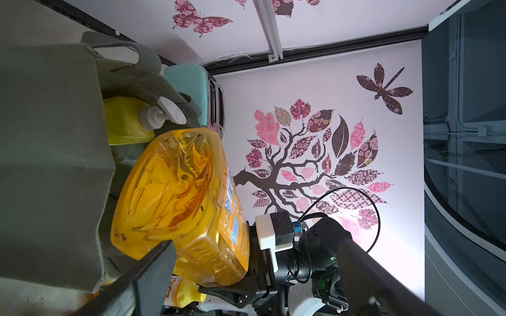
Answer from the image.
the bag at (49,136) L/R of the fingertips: Left.
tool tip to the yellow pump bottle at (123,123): 11.1 inches.
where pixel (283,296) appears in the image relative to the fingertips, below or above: Below.
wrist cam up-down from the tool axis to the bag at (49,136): 1.1 inches up.
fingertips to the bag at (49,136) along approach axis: 3.3 inches.
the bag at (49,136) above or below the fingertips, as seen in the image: Above.
